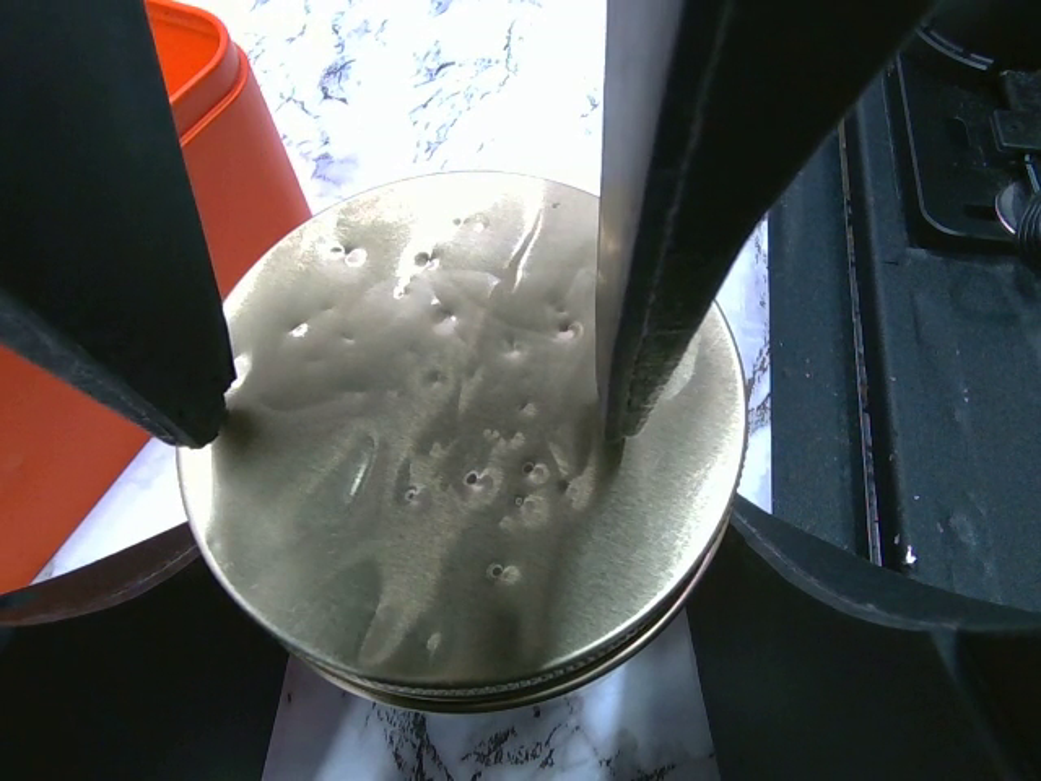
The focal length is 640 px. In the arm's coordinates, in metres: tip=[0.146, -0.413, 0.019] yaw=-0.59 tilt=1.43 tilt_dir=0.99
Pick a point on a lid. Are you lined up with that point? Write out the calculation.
Lid: at (410, 497)
Going straight down, the gripper lands at: (497, 478)
Offset right in the picture ≈ -0.006 m
Offset up in the picture ≈ -0.031 m
Picture right, in the arm's axes = (cos(yaw), sin(yaw)) = (cos(-0.59), sin(-0.59)) = (0.831, -0.556)
Picture up, in the arm's axes = (-sin(yaw), cos(yaw)) = (0.556, 0.831)
Move = offset right × picture right + offset up × picture up = -0.006 × (0.831, -0.556) + (-0.031) × (0.556, 0.831) = (-0.022, -0.022) m
New position = tip + move = (0.146, -0.413) + (-0.022, -0.022) = (0.124, -0.435) m
Distance to move = √((-0.022)² + (-0.022)²) = 0.031 m
Lined up (within 0.02 m)? 0.031 ≥ 0.02, so no
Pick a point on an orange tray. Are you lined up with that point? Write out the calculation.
Orange tray: at (67, 446)
Going straight down, the gripper lands at: (497, 478)
Offset right in the picture ≈ -0.095 m
Offset up in the picture ≈ 0.002 m
Picture right, in the arm's axes = (cos(yaw), sin(yaw)) = (cos(-0.59), sin(-0.59)) = (0.831, -0.556)
Picture up, in the arm's axes = (-sin(yaw), cos(yaw)) = (0.556, 0.831)
Move = offset right × picture right + offset up × picture up = -0.095 × (0.831, -0.556) + 0.002 × (0.556, 0.831) = (-0.078, 0.054) m
New position = tip + move = (0.146, -0.413) + (-0.078, 0.054) = (0.068, -0.359) m
Distance to move = √((-0.078)² + 0.054²) = 0.095 m
Lined up (within 0.02 m)? 0.095 ≥ 0.02, so no
